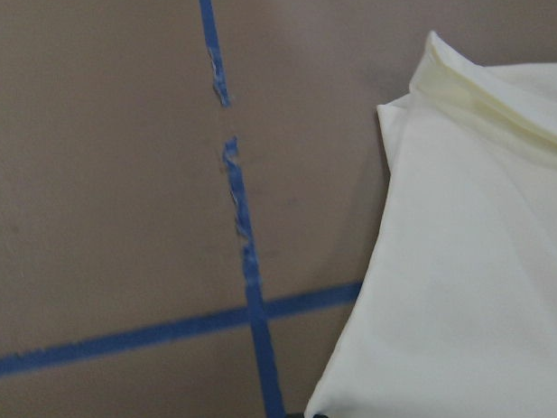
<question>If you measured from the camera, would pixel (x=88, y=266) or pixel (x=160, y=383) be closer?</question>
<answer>pixel (x=160, y=383)</answer>
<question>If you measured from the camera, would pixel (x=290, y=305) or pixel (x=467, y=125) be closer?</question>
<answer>pixel (x=290, y=305)</answer>
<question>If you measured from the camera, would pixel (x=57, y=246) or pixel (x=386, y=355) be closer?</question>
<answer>pixel (x=386, y=355)</answer>
